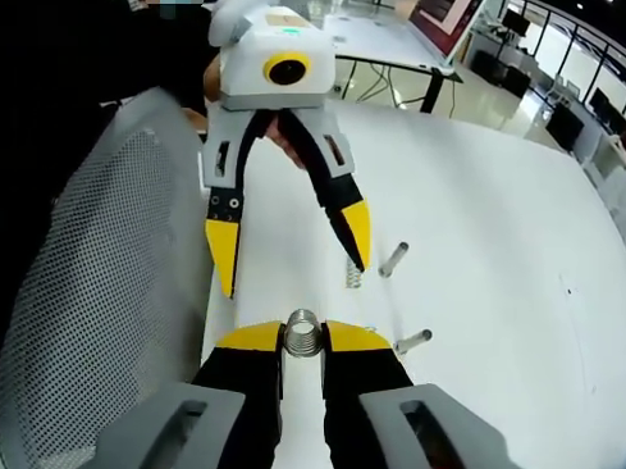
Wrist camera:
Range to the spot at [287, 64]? Roughly 13.3cm.
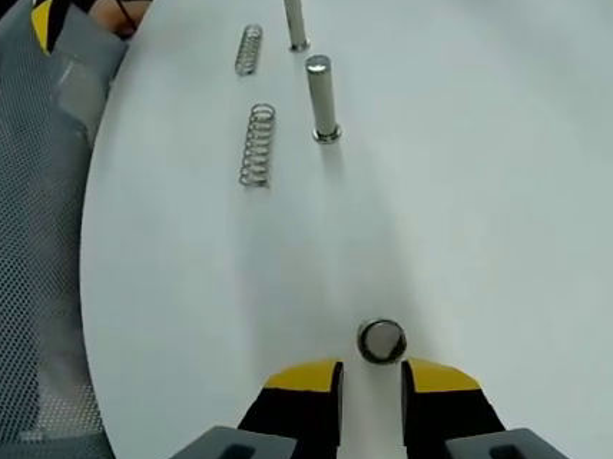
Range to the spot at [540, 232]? Roughly 13.7cm.
